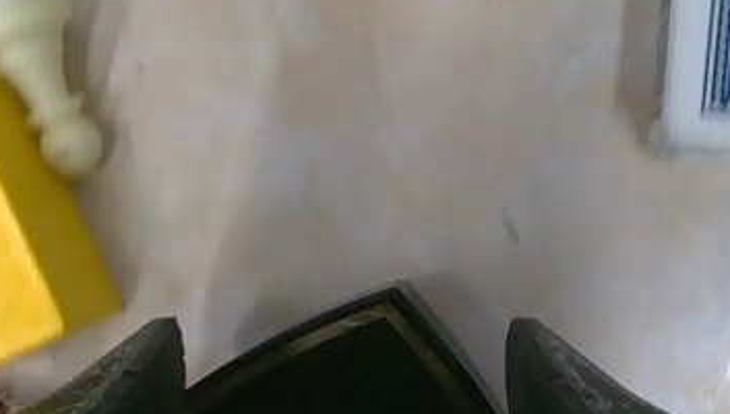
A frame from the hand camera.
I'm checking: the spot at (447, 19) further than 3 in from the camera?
Yes.
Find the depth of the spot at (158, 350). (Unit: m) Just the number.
0.125
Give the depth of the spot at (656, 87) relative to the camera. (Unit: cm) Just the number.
14.8
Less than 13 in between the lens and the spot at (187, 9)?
Yes.
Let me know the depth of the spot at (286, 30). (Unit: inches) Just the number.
6.4
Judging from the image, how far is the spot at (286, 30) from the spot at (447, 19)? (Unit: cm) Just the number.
2.9
